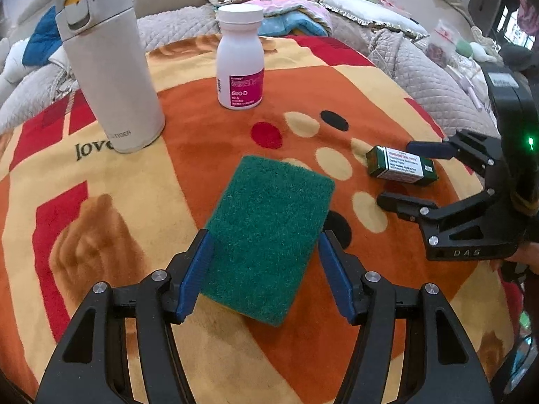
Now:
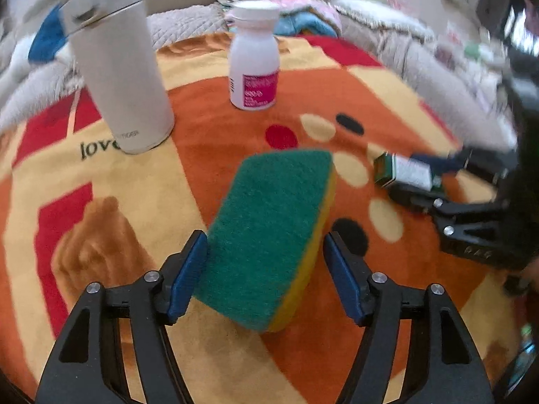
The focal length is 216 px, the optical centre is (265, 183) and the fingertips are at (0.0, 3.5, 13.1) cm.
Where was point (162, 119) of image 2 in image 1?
[153, 120]
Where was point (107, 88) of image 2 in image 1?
[101, 91]
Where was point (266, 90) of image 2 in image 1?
[252, 90]
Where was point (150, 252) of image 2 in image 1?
[143, 245]
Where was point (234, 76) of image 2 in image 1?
[221, 77]
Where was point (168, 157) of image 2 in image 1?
[159, 155]
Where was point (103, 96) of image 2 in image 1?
[97, 99]
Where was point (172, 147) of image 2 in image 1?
[162, 146]
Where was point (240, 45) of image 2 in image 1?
[225, 47]
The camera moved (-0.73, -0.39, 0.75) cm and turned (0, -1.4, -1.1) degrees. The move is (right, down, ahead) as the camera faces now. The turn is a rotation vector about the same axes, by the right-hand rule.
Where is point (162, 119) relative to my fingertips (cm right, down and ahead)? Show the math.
In image 1: (153, 120)
Lens distortion: too large to triangulate
Depth by eye ≈ 16.7 cm
Right of the camera ≈ -9.0 cm
Down from the camera ≈ -5.5 cm
From the fingertips = (right, down, depth) − fingertips = (-9.0, -5.5, 16.7) − (0.0, 3.5, 13.1) = (-9.0, -9.0, 3.6) cm
Would closing now pinch that exact spot? no
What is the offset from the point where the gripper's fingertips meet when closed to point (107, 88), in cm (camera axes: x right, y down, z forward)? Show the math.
In image 1: (101, 91)
Lens distortion: too large to triangulate
Depth by eye ≈ 11.2 cm
Right of the camera ≈ -11.3 cm
Down from the camera ≈ -6.8 cm
From the fingertips = (right, down, depth) − fingertips = (-11.3, -6.8, 11.2) − (0.0, 3.5, 13.1) = (-11.3, -10.3, -1.9) cm
Would closing now pinch that exact spot? no
